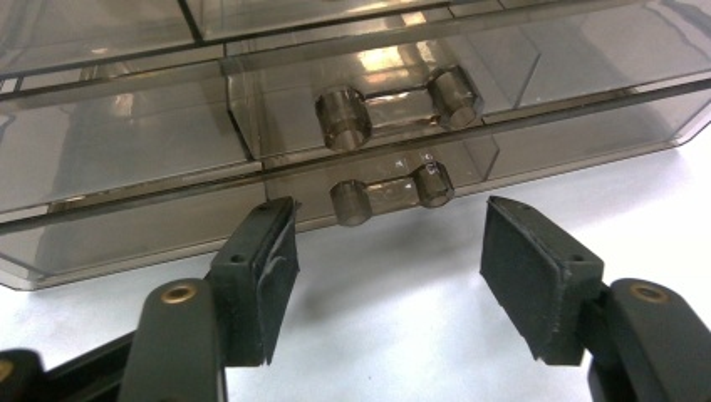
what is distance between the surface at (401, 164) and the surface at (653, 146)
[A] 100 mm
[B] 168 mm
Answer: [A]
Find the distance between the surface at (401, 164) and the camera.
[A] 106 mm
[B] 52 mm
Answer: [A]
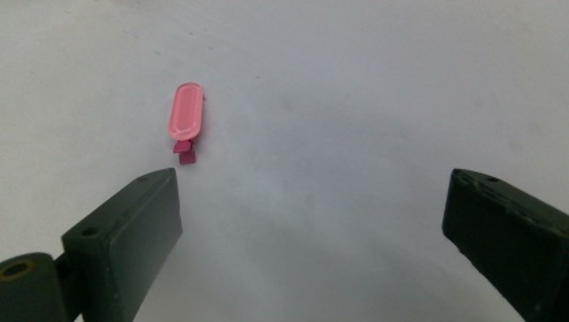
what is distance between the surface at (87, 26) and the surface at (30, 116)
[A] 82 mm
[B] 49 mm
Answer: [A]
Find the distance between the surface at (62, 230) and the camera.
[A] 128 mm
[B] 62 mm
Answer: [A]
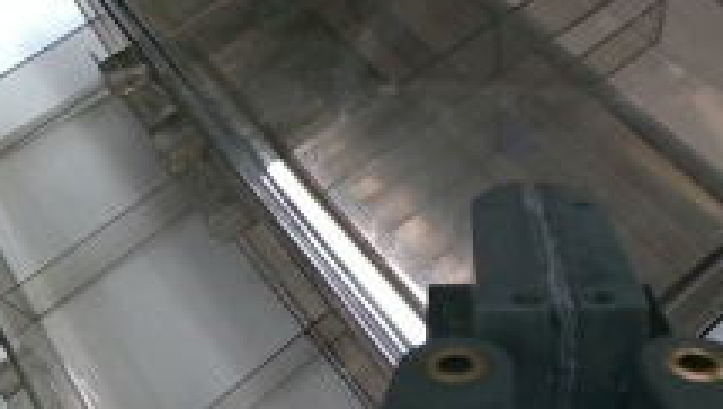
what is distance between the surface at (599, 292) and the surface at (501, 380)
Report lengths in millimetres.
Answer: 18 mm
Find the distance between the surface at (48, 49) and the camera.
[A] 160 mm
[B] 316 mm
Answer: [B]
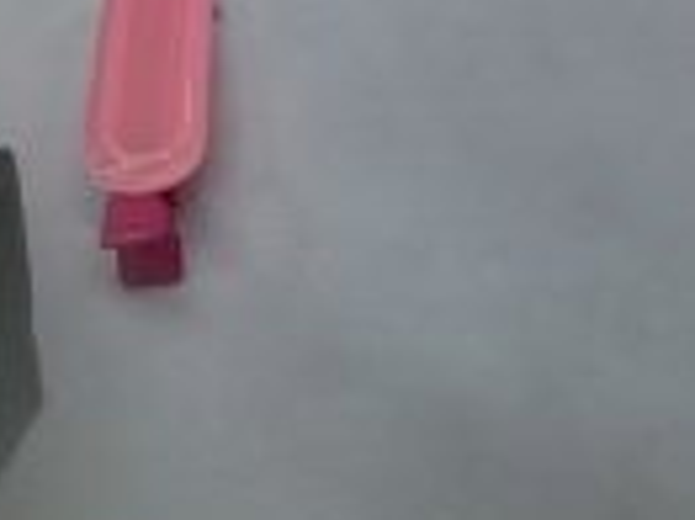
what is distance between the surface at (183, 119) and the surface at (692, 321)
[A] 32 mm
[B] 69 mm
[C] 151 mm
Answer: [B]
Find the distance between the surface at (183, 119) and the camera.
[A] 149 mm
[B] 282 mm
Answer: [A]
